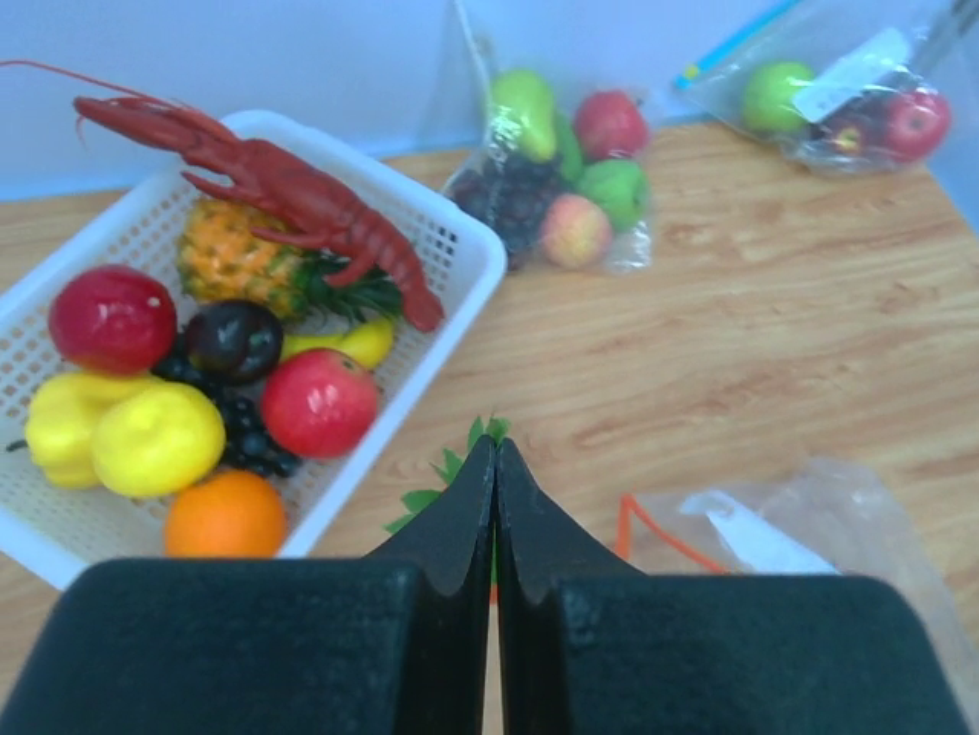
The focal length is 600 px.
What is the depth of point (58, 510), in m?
0.378
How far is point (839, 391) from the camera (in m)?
0.568
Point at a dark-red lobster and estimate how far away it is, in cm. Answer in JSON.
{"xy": [277, 182], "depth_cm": 41.2}
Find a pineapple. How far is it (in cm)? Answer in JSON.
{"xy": [222, 261], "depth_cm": 42.9}
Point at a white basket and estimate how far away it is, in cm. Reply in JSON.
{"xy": [55, 532], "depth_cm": 34.7}
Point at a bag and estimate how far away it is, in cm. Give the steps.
Location: (820, 80)
Edges: (676, 87), (933, 87)
Apparent size = 933 - 676 = 257 px
Physical size ≈ 27.5 cm
Distance = focal length × physical size / apparent size = 600 × 27.5 / 257 = 64.2 cm
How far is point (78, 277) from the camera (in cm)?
38.7
